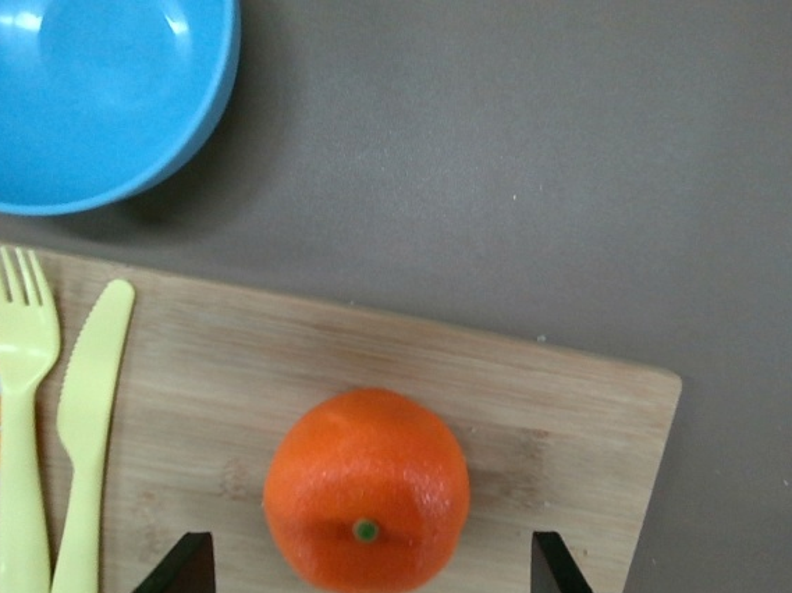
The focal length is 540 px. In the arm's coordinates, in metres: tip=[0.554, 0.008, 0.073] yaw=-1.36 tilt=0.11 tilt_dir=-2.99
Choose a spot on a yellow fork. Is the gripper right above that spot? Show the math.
Yellow fork: pixel (21, 446)
Spot straight below the gripper: (376, 526)
Offset right in the picture ≈ -0.150 m
Offset up in the picture ≈ 0.008 m
Picture right, in the arm's axes = (cos(yaw), sin(yaw)) = (cos(-1.36), sin(-1.36)) = (0.209, -0.978)
Picture up, in the arm's axes = (-sin(yaw), cos(yaw)) = (0.978, 0.209)
Move = offset right * picture right + offset up * picture up = -0.150 * (0.209, -0.978) + 0.008 * (0.978, 0.209) = (-0.024, 0.148) m
New position = tip + move = (0.554, 0.008) + (-0.024, 0.148) = (0.530, 0.156) m
Length of the move = sqrt((-0.024)^2 + 0.148^2) = 0.150 m
Lined up (within 0.02 m)? 0.150 >= 0.02, so no
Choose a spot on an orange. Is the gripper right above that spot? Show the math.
Orange: pixel (365, 492)
Spot straight below the gripper: (376, 526)
Offset right in the picture ≈ -0.003 m
Offset up in the picture ≈ 0.011 m
Picture right, in the arm's axes = (cos(yaw), sin(yaw)) = (cos(-1.36), sin(-1.36)) = (0.209, -0.978)
Picture up, in the arm's axes = (-sin(yaw), cos(yaw)) = (0.978, 0.209)
Move = offset right * picture right + offset up * picture up = -0.003 * (0.209, -0.978) + 0.011 * (0.978, 0.209) = (0.010, 0.005) m
New position = tip + move = (0.554, 0.008) + (0.010, 0.005) = (0.564, 0.013) m
Length of the move = sqrt(0.010^2 + 0.005^2) = 0.011 m
Lined up (within 0.02 m)? 0.011 < 0.02, so yes
